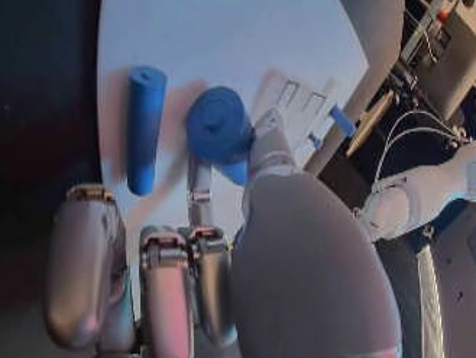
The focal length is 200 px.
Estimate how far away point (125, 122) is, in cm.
8.0
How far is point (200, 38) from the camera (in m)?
0.078
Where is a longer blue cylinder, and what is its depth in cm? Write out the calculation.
Location: (145, 128)
Edge pixels: (139, 196), (148, 67)
Size in pixels = sqrt((148 - 139)^2 + (196 - 67)^2) = 129 px
Actual size: about 5.0 cm
Depth = focal length * actual size / size in pixels = 200 * 5.0 / 129 = 7.8 cm
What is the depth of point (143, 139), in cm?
7.5
